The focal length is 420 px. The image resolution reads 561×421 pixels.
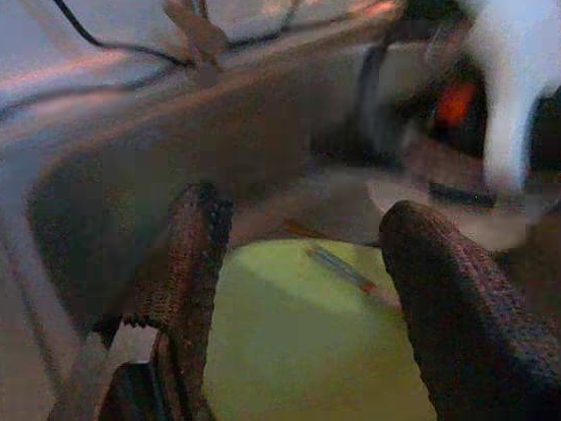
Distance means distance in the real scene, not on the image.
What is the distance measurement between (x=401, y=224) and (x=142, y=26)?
402mm

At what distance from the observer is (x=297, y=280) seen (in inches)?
14.21

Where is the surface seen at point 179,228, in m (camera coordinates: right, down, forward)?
(-0.020, 0.004, 0.079)

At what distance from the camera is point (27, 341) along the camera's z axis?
0.527 ft

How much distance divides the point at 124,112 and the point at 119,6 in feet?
0.366

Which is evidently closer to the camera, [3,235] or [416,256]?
[416,256]

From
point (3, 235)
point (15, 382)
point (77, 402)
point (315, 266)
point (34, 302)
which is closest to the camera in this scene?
point (77, 402)

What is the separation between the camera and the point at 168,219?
0.081 m

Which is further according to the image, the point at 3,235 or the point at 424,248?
the point at 3,235

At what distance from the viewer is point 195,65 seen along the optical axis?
1.407 feet

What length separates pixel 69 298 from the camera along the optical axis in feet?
0.619

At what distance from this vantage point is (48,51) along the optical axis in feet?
1.196

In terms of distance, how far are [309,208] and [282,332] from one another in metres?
0.173

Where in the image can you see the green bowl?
(316, 352)

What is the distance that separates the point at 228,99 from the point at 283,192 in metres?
0.129

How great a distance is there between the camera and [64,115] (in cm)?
36.5

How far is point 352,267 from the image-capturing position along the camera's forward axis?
0.363m

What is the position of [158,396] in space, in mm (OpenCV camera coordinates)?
(-18, 27, 61)
